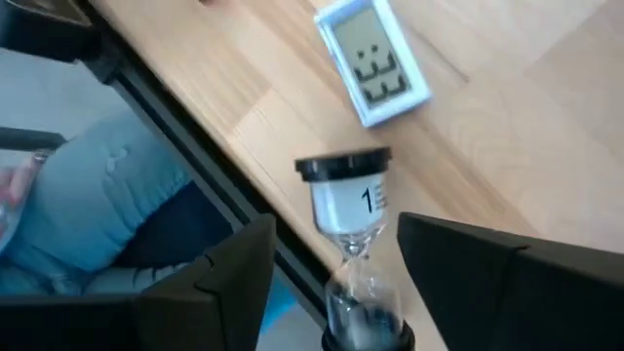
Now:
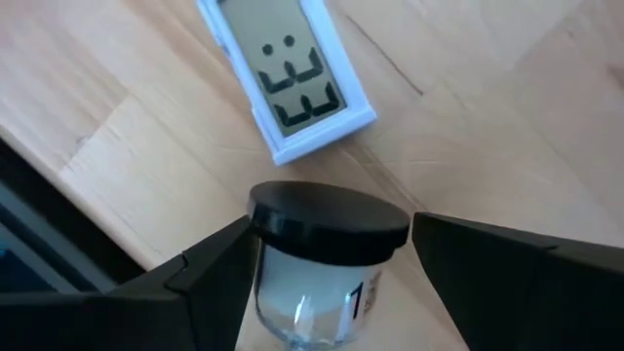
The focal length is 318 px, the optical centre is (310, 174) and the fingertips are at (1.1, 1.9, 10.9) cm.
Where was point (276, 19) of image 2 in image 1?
[367, 35]
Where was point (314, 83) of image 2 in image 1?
[390, 75]
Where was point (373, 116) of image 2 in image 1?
[430, 96]
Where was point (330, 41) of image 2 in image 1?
[401, 48]
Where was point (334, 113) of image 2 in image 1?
[403, 94]
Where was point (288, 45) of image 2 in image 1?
[373, 51]
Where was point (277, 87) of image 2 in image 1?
[366, 78]
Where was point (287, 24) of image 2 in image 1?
[373, 38]
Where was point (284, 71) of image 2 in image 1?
[371, 68]
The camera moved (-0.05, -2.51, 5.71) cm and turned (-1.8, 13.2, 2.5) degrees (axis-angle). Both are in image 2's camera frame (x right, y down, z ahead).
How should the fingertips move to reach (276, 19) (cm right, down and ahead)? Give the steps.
In image 1: (367, 35)
Lens distortion: small, but the parallax is too slight for a reliable depth
Estimated depth ~ 9.5 cm
Right of the camera = (x - centre x) * depth / focal length = (276 - 310) * 9.5 / 318 = -1.0 cm
Down from the camera = (y - centre y) * depth / focal length = (19 - 174) * 9.5 / 318 = -4.6 cm
From the fingertips = (right, down, depth) - fingertips = (-1.0, -4.6, 9.5) - (1.1, 1.9, 10.9) = (-2.1, -6.5, -1.4) cm
Between the fingers? no
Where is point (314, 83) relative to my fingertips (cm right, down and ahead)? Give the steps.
In image 1: (390, 75)
Lens distortion: small
With the camera's turn undone = (390, 75) rotated by (1.8, -13.2, -2.5) degrees = (311, 65)
Disparity in y = 65 - 83 = -18 px
Pixels from centre = 65 - 174 = -109 px
Depth = (focal length * move down - pixels from centre * move ahead) / disparity = (318 * (-2.51) - (-109) * 5.71) / (-18) = (-798.18 - (-622.39)) / (-18) = -175.79 / (-18) = 9.8 cm
Right of the camera = (x - centre x) * depth / focal length = (314 - 310) * 9.8 / 318 = 0.1 cm
Down from the camera = (y - centre y) * depth / focal length = (83 - 174) * 9.8 / 318 = -2.8 cm
From the fingertips = (right, down, depth) - fingertips = (0.1, -2.8, 9.8) - (1.1, 1.9, 10.9) = (-1.0, -4.7, -1.1) cm
Between the fingers? no
